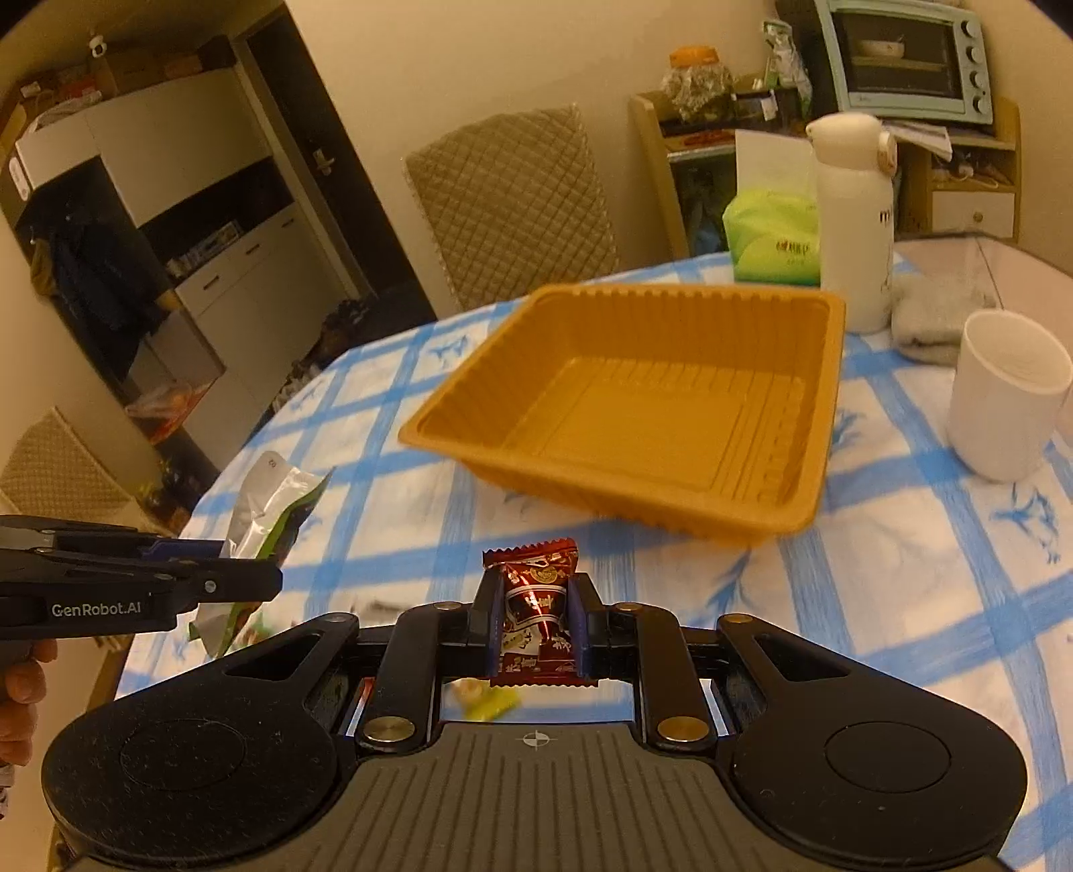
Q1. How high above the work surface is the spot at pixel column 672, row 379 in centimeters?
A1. 0.0 cm

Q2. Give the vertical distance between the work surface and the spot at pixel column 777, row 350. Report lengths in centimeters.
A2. 2.4 cm

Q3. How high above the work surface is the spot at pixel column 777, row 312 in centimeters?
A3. 5.3 cm

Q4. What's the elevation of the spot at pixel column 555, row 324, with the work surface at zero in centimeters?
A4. 3.7 cm

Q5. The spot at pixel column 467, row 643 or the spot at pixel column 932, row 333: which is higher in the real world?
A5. The spot at pixel column 467, row 643

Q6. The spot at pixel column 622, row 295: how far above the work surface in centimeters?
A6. 6.0 cm

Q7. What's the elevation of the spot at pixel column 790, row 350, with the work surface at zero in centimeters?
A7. 2.5 cm

